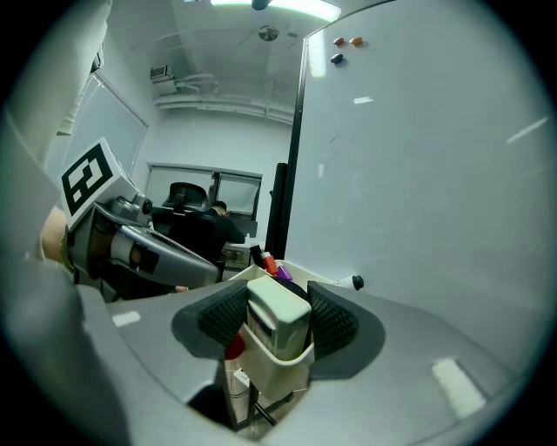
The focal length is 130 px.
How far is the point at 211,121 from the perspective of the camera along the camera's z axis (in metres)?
1.942

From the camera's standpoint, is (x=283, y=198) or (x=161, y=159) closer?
(x=283, y=198)

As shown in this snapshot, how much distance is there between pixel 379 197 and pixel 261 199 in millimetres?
2177

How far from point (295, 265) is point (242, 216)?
229.4 cm

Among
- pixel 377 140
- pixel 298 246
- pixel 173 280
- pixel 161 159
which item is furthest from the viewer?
pixel 161 159

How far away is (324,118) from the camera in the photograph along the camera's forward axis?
0.575 ft

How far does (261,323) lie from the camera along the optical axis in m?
0.086

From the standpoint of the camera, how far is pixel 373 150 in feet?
0.391

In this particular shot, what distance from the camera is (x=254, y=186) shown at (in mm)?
2317

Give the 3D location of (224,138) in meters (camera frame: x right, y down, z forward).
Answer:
(-0.968, -1.397, 2.025)

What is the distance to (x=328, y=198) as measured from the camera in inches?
6.33

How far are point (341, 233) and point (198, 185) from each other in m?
2.547

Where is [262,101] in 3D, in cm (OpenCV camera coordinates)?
(-27.5, -194.9, 176.7)

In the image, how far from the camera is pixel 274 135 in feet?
6.968

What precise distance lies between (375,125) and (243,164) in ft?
7.532

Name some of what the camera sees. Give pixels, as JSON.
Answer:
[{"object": "off-white whiteboard box", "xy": [280, 367]}]

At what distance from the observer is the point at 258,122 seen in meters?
2.057

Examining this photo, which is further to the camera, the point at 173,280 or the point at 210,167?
the point at 210,167
